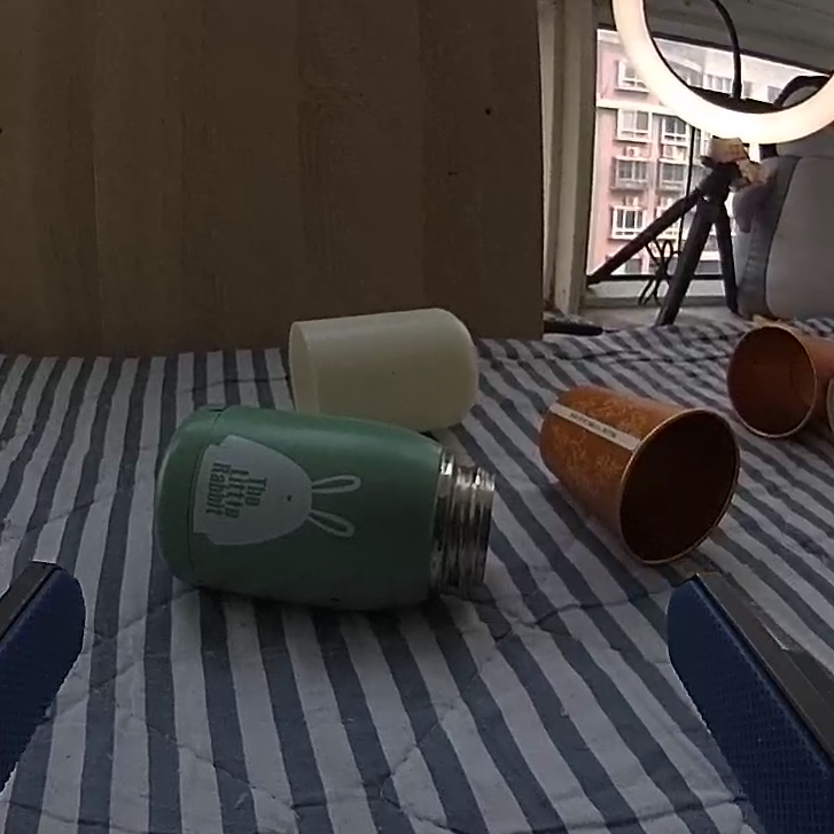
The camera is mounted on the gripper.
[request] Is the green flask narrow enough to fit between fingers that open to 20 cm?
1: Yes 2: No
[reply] 1
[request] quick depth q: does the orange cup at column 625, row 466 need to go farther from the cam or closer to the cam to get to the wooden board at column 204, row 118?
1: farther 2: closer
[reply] 1
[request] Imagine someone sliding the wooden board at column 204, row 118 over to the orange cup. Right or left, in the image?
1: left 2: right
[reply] 2
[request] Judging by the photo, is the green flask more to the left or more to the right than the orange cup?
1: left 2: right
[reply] 1
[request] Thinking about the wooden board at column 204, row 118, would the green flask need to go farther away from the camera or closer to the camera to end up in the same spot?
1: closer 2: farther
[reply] 2
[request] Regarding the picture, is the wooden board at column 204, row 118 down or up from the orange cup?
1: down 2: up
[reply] 2
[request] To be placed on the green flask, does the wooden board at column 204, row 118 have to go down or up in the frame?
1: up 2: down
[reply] 2
